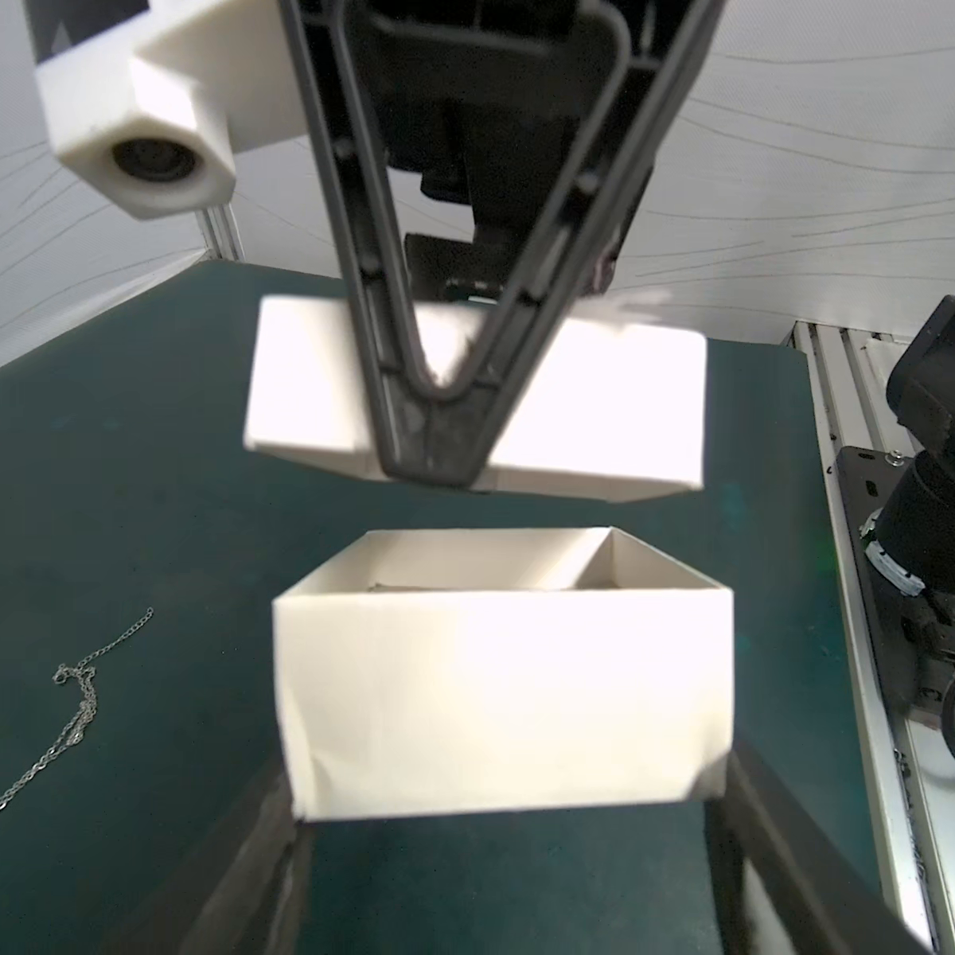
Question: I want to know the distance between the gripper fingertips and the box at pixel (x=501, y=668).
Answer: 33 mm

